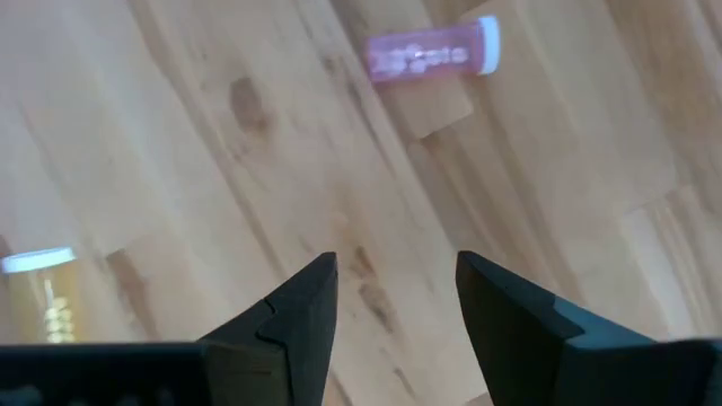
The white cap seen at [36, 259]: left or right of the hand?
left
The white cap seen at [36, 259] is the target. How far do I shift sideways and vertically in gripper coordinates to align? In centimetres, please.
left by 17.6 centimetres / down by 3.4 centimetres
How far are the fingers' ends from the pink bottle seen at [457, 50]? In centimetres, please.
approximately 13.3 centimetres
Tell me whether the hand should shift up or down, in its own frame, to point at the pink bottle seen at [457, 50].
up
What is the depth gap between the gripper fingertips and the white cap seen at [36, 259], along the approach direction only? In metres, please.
approximately 0.062 metres
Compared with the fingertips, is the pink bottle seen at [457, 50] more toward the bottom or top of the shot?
top
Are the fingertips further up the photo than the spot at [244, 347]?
yes
